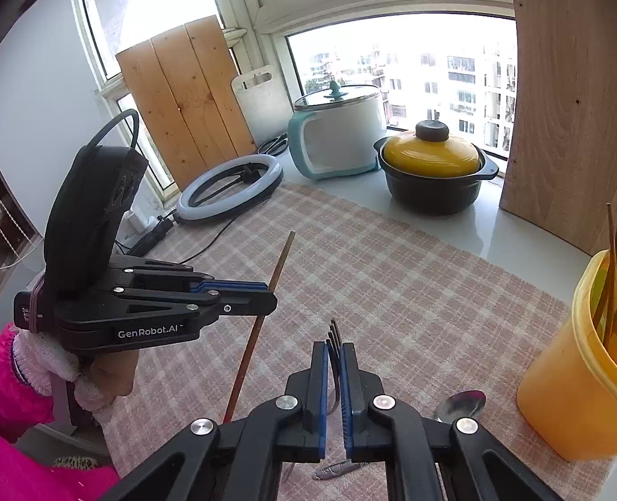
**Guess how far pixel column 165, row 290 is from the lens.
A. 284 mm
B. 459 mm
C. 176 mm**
C.

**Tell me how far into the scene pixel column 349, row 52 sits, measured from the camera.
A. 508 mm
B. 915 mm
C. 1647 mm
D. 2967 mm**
A.

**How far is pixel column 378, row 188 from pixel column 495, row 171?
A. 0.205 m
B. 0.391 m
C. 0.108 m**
A.

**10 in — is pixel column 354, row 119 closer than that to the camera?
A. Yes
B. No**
B.

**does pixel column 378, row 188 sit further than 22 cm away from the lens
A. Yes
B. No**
A.

